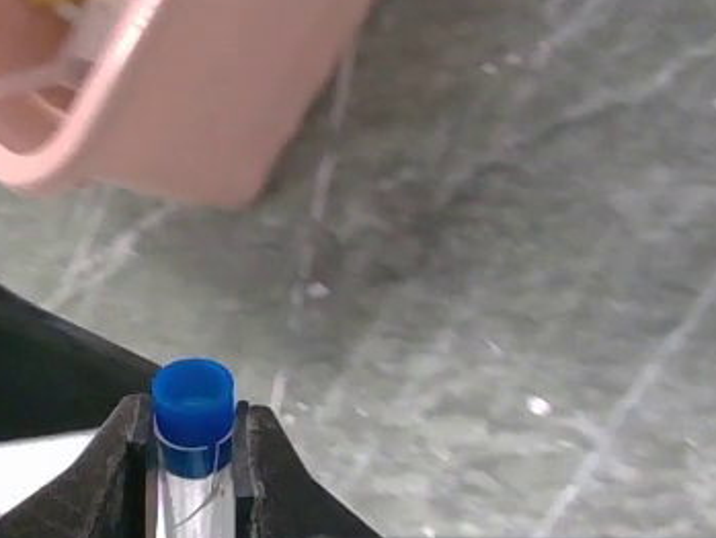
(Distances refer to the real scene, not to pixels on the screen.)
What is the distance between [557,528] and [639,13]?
205mm

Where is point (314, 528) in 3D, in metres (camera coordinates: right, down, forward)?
(-0.005, 0.027, 0.091)

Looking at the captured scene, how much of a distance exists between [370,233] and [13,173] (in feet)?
0.532

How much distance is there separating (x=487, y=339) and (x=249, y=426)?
25.2 cm

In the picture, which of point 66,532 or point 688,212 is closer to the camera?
point 66,532

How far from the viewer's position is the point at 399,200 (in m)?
0.403

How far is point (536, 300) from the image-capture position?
1.210 ft

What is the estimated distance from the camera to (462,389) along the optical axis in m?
0.374

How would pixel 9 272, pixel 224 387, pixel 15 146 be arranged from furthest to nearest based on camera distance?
pixel 9 272 → pixel 15 146 → pixel 224 387

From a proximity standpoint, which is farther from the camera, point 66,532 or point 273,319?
point 273,319

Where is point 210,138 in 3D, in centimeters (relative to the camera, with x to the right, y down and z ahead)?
(-6.3, -5.4, 37.1)

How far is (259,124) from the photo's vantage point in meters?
0.398

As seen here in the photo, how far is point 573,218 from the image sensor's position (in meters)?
0.369

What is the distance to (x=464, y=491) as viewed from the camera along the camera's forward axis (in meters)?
0.365

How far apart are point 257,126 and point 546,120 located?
12.2cm

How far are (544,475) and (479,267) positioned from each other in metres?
0.088

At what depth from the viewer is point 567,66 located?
0.383 metres

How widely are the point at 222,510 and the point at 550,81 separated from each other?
0.283m

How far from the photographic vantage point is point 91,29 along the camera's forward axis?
0.458m

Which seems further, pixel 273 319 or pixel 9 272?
pixel 9 272

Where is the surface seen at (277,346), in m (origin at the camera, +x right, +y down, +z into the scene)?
(-0.038, 0.036, 0.414)

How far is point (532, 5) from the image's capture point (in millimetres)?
395

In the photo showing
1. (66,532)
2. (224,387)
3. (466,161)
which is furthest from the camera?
(466,161)
